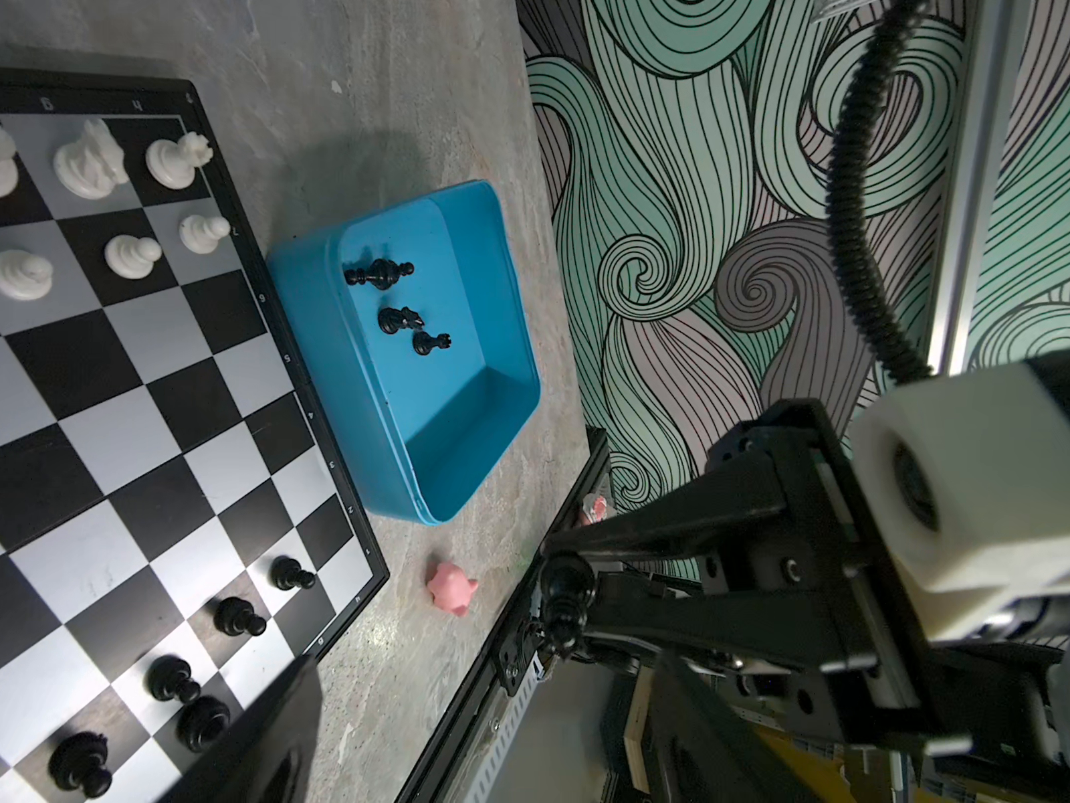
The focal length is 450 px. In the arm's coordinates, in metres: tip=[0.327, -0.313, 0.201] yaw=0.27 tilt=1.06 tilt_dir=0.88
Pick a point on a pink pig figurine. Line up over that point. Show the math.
Pink pig figurine: at (453, 589)
Going straight down, the gripper lands at: (139, 557)
Offset right in the picture ≈ 0.219 m
Offset up in the picture ≈ -0.069 m
Picture right, in the arm's axes = (cos(yaw), sin(yaw)) = (cos(0.27), sin(0.27)) = (0.964, 0.267)
Picture up, in the arm's axes = (-sin(yaw), cos(yaw)) = (-0.267, 0.964)
Move = offset right × picture right + offset up × picture up = 0.219 × (0.964, 0.267) + (-0.069) × (-0.267, 0.964) = (0.230, -0.008) m
New position = tip + move = (0.327, -0.313) + (0.230, -0.008) = (0.557, -0.321) m
Distance to move = √(0.230² + (-0.008)²) = 0.230 m
Already lined up (within 0.02 m)? 0.230 ≥ 0.02, so no
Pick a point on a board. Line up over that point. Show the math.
Board: at (96, 453)
Going straight down, the gripper lands at: (139, 557)
Offset right in the picture ≈ -0.015 m
Offset up in the picture ≈ 0.042 m
Picture right, in the arm's axes = (cos(yaw), sin(yaw)) = (cos(0.27), sin(0.27)) = (0.964, 0.267)
Picture up, in the arm's axes = (-sin(yaw), cos(yaw)) = (-0.267, 0.964)
Move = offset right × picture right + offset up × picture up = -0.015 × (0.964, 0.267) + 0.042 × (-0.267, 0.964) = (-0.026, 0.036) m
New position = tip + move = (0.327, -0.313) + (-0.026, 0.036) = (0.301, -0.277) m
Distance to move = √((-0.026)² + 0.036²) = 0.044 m
Already lined up (within 0.02 m)? 0.044 ≥ 0.02, so no
